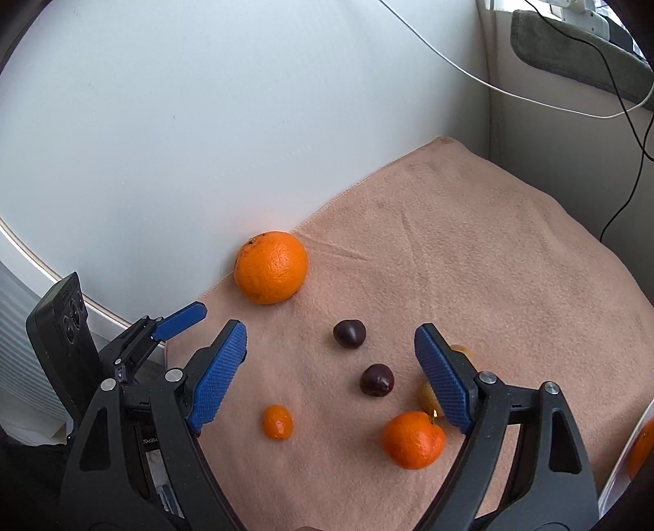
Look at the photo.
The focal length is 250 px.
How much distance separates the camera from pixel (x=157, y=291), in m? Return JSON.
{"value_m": 0.234}
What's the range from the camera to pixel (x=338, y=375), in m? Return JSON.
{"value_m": 0.180}
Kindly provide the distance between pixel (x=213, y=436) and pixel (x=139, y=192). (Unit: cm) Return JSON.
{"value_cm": 23.1}
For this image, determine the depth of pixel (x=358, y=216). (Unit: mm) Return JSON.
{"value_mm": 266}
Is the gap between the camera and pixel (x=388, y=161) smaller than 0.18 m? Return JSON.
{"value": false}
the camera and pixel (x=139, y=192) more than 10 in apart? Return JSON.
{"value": false}
